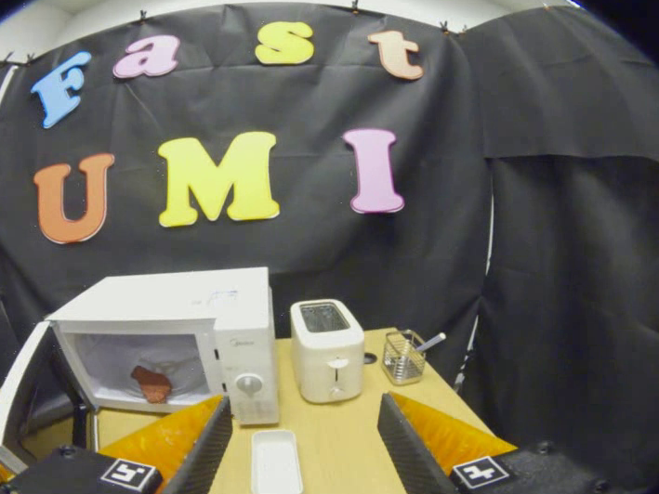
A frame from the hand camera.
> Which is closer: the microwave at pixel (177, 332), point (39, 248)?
the microwave at pixel (177, 332)
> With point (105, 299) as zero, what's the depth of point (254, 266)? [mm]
414 mm
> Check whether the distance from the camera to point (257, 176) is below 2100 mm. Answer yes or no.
yes
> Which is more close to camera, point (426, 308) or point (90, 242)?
point (90, 242)
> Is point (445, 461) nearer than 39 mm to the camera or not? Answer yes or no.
no
